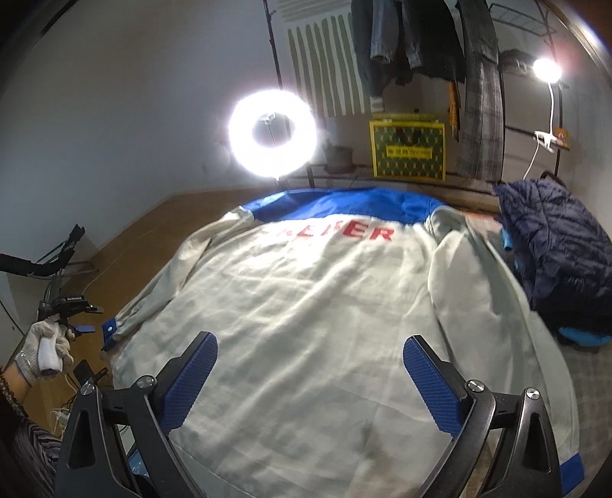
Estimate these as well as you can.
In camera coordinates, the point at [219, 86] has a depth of 1468 millimetres.
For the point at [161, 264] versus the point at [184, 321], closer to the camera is the point at [184, 321].
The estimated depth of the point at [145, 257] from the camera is 1396 millimetres.
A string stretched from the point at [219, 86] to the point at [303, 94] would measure 1092 millimetres.
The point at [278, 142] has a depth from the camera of 720 millimetres.
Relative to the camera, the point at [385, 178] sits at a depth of 987 millimetres.
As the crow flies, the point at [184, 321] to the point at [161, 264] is 1157 millimetres.
